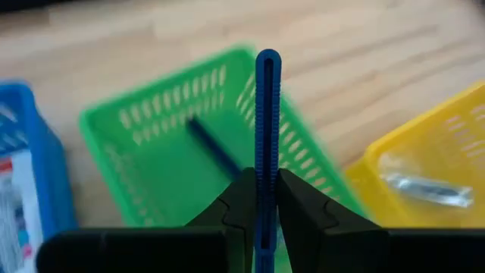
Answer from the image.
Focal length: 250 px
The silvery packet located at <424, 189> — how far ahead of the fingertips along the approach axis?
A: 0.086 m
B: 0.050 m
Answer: A
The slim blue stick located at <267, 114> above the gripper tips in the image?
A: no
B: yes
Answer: B
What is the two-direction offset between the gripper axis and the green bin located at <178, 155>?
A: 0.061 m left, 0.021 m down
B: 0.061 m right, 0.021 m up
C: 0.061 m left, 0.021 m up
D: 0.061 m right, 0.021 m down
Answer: A
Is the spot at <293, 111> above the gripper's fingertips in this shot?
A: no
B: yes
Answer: B
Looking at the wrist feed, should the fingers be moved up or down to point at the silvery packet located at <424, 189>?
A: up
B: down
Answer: B
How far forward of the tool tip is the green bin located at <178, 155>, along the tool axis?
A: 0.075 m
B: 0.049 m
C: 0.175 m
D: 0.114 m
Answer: A
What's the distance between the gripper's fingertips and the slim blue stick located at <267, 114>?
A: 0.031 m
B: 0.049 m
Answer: A
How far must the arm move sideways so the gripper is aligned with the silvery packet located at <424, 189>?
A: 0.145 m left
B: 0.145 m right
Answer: B
